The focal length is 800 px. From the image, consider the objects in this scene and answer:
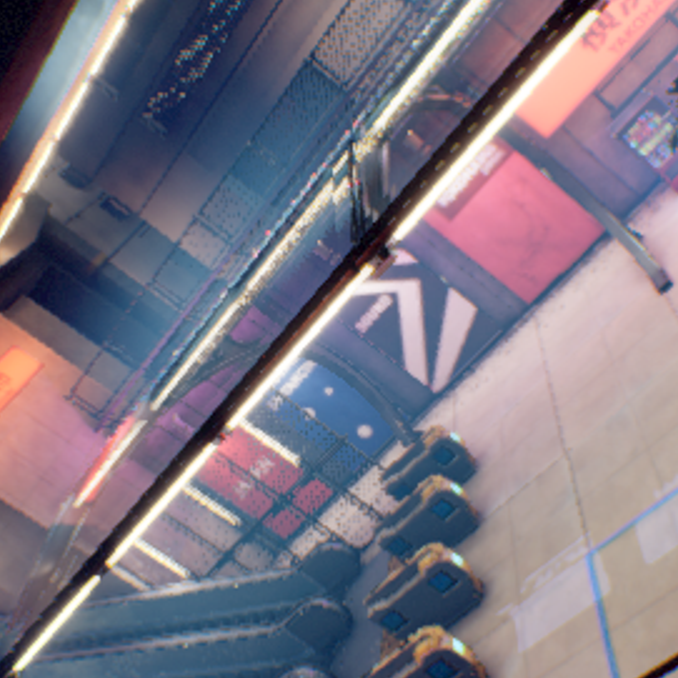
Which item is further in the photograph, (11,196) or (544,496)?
(11,196)

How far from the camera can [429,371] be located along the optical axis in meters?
22.1

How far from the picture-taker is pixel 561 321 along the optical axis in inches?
756

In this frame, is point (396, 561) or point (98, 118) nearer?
point (396, 561)

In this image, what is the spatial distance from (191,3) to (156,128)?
6524 millimetres

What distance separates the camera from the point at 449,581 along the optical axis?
1427 centimetres

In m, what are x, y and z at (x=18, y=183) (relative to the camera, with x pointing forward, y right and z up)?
(26.24, -10.65, 5.08)

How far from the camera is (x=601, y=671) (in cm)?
1087

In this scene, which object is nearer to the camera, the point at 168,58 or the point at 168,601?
the point at 168,601

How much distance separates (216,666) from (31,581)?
31.4 ft

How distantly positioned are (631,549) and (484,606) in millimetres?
3253

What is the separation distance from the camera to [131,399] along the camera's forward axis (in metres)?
14.6

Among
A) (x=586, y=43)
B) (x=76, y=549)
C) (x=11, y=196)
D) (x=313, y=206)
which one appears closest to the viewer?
(x=313, y=206)

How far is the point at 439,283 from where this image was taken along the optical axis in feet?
68.6

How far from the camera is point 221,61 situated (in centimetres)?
3940

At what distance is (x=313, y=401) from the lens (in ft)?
75.1

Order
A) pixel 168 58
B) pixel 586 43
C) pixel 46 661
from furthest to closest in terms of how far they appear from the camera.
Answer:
pixel 168 58 → pixel 46 661 → pixel 586 43

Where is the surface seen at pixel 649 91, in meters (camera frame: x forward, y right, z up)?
(18.48, 6.89, 5.49)

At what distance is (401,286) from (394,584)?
8.68m

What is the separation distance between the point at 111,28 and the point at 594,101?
47.4 feet

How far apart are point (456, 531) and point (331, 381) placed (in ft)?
23.9

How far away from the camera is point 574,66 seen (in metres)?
18.1

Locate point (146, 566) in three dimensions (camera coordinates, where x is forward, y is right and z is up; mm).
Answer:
(21992, -5439, -6423)
